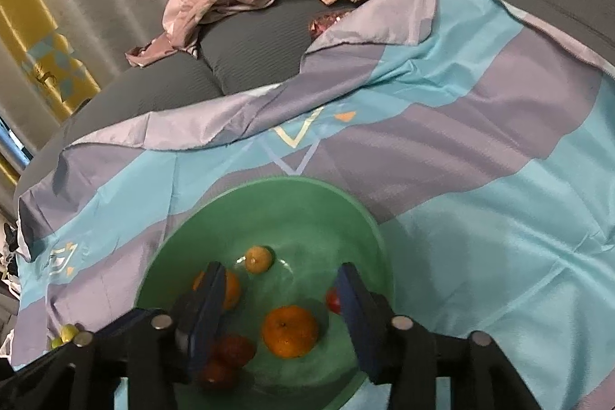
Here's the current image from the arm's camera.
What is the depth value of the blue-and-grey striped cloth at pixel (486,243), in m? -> 0.197 m
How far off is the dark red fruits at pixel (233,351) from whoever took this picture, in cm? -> 20.3 cm
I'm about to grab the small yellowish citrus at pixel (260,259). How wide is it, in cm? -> 3.0 cm
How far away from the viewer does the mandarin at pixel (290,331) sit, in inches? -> 7.2 in
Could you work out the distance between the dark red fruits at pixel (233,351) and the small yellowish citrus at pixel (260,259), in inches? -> 3.6 in
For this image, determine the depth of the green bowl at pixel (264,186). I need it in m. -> 0.241 m
